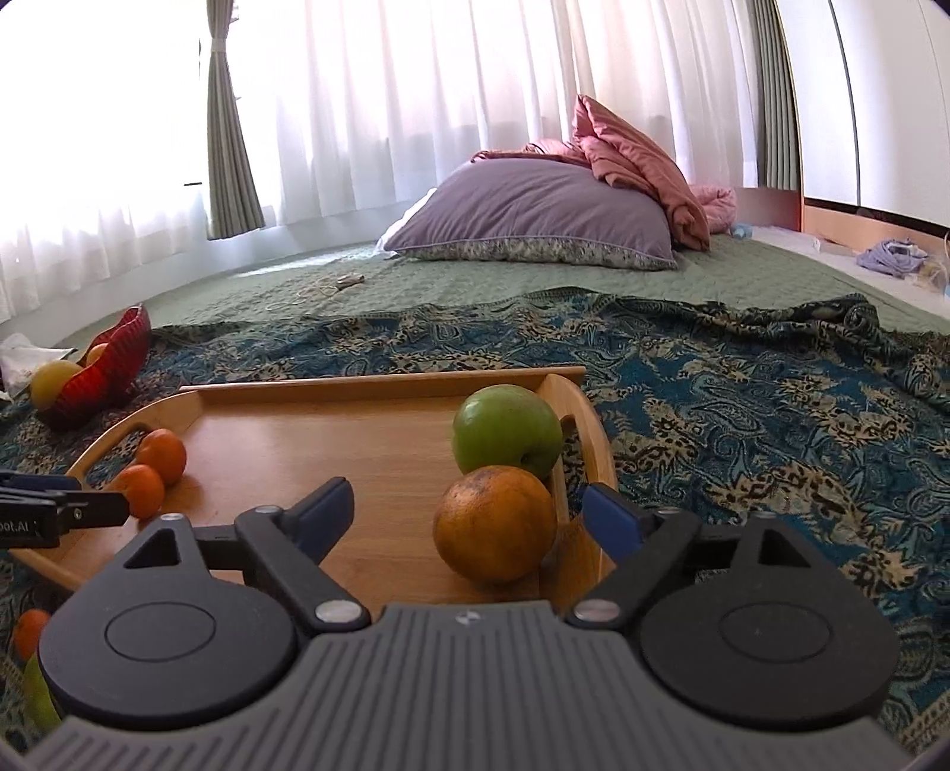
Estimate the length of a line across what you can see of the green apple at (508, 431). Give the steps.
Physical size ≈ 5.7 cm
Edges: (452, 426), (564, 436)
Apparent size = √((564 − 452)² + (436 − 426)²) = 112 px
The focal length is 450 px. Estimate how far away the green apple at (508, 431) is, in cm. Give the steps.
Depth = focal length × physical size ÷ apparent size = 450 × 5.7 ÷ 112 = 22.9 cm
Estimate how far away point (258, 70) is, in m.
1.369
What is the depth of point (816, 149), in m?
0.999
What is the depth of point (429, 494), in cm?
23.8
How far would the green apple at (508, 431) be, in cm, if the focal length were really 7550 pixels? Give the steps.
Depth = focal length × physical size ÷ apparent size = 7550 × 5.7 ÷ 112 = 384.2 cm
